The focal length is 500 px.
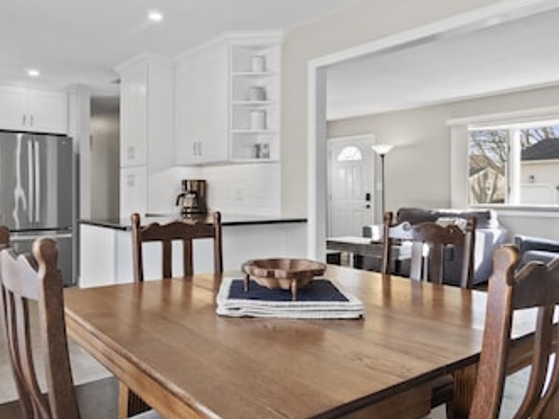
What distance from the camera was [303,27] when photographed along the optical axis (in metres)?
3.89

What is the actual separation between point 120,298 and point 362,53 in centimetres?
249

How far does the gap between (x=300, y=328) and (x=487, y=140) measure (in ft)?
21.7

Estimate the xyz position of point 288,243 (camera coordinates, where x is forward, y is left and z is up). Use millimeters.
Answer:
(3903, -63, -255)

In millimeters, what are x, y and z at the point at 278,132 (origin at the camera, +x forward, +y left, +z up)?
(4155, 15, 648)

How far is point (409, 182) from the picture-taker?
309 inches

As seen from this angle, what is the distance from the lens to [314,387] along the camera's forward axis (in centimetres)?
94

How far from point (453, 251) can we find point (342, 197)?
3.74 meters

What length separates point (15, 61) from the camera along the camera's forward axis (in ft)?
15.7

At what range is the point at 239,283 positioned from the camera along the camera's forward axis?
173 centimetres

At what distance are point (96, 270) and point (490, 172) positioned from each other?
5533 mm

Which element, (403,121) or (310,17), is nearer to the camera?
(310,17)

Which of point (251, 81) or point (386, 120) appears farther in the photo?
point (386, 120)

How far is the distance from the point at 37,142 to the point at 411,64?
415cm

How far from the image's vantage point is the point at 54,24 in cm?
375

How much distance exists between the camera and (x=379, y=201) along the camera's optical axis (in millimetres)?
8266

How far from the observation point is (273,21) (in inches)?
151

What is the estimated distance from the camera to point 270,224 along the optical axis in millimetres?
3695

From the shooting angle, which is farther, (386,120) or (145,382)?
(386,120)

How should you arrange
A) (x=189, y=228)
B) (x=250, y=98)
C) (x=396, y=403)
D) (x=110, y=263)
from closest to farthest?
(x=396, y=403)
(x=189, y=228)
(x=110, y=263)
(x=250, y=98)

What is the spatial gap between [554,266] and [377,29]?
2.71m

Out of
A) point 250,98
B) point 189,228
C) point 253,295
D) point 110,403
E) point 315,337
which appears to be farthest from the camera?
point 250,98

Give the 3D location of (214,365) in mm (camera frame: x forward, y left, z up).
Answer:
(1034, 135, -319)
